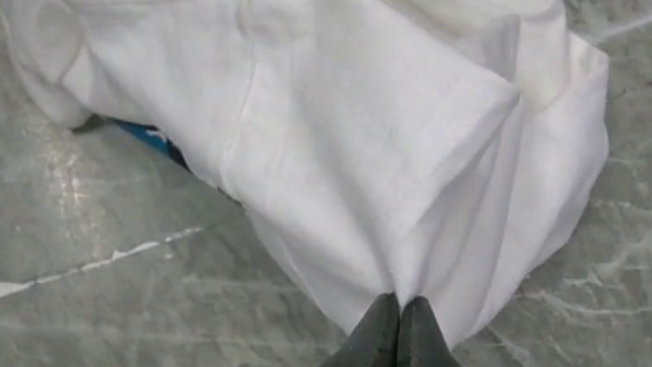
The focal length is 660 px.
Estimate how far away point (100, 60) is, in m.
0.20
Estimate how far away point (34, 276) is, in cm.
31.3
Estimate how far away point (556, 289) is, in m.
0.36
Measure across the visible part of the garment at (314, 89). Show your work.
True size ~ 26.8 cm
Endpoints: (29, 89), (604, 89)
Apparent size = 604 - 29 = 575 px
